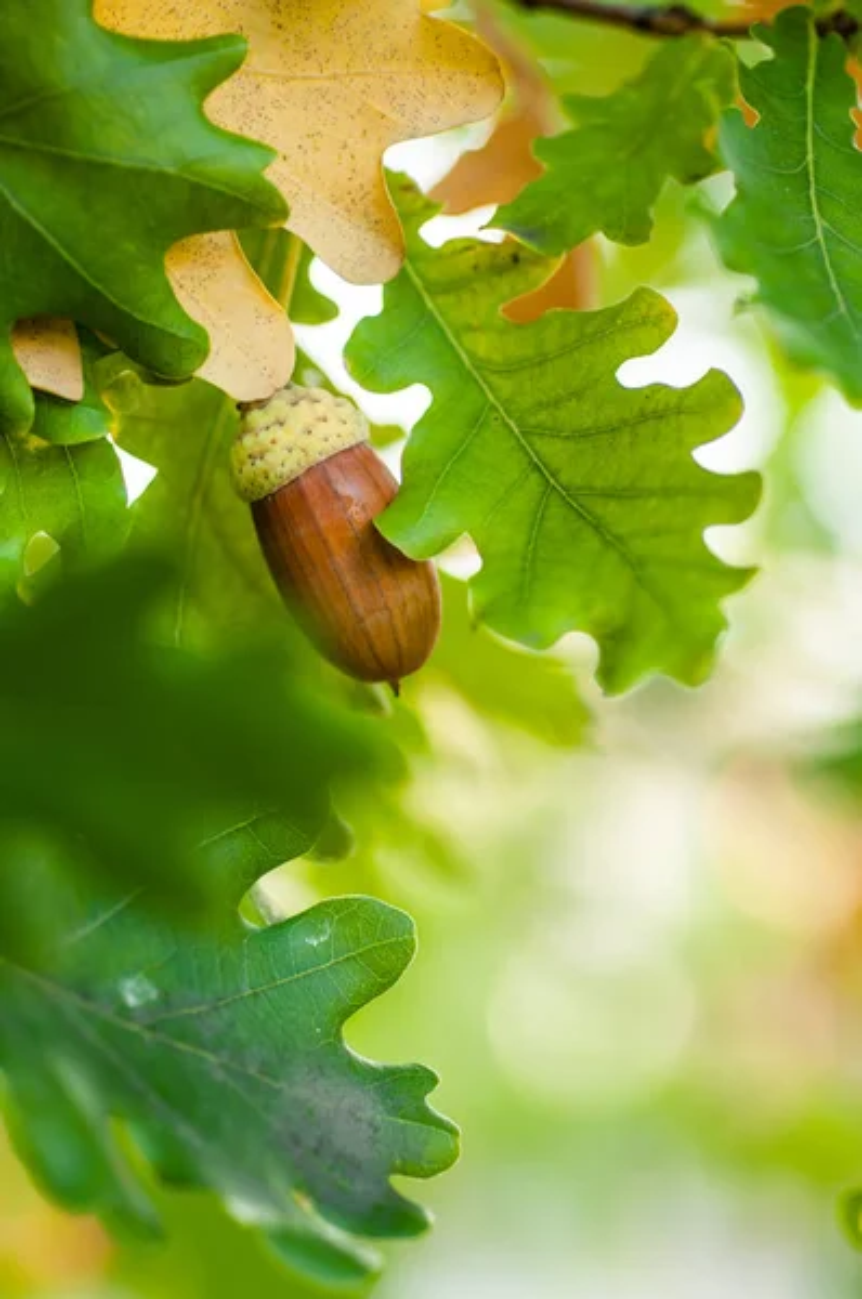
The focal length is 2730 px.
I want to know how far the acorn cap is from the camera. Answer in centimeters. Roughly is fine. It's about 28 centimetres away.
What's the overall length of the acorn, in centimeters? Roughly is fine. It comes to about 3 centimetres.
